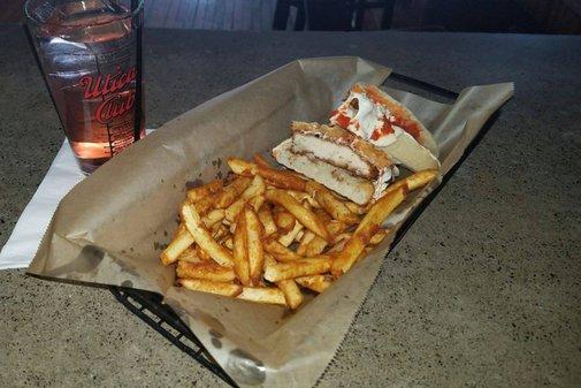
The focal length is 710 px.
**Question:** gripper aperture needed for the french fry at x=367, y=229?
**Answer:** 1.2cm

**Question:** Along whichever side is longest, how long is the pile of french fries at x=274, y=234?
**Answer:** 21.4cm

